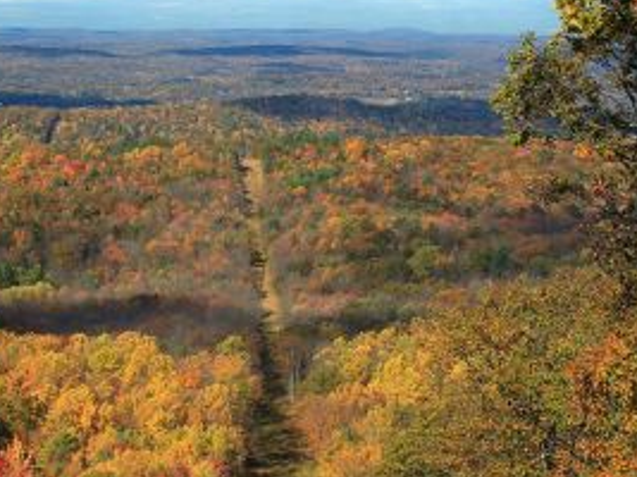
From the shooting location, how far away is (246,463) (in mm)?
54547

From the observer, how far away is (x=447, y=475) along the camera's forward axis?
1123 inches

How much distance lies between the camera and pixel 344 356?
219 feet

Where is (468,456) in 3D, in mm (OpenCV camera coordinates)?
(3675, 5432, 25920)

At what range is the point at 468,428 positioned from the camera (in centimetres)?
2535

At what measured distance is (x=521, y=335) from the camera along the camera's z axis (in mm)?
25709

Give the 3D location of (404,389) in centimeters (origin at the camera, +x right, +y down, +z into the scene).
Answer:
(454, 821, 5600)

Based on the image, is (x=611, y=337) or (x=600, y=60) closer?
(x=600, y=60)

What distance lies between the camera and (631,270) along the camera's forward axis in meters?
11.4

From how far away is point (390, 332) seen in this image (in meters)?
67.4

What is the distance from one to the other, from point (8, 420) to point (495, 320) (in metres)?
17.5

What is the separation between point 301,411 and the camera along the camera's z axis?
64.0m

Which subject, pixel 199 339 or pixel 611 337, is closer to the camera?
pixel 611 337

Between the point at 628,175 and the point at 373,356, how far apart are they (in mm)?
54654

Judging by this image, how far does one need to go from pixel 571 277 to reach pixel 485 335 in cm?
307

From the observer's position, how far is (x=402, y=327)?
70.0 m

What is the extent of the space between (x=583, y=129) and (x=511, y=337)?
15.6 m

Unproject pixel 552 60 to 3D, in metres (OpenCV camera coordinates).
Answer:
(2.34, -1.80, 10.76)

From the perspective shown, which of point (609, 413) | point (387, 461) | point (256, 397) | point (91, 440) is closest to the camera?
point (609, 413)

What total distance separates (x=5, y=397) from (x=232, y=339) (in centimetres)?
3583

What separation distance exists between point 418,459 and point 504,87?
751 inches

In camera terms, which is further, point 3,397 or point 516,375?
point 3,397

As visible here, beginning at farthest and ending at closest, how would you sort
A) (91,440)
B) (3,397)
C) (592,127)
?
(91,440)
(3,397)
(592,127)
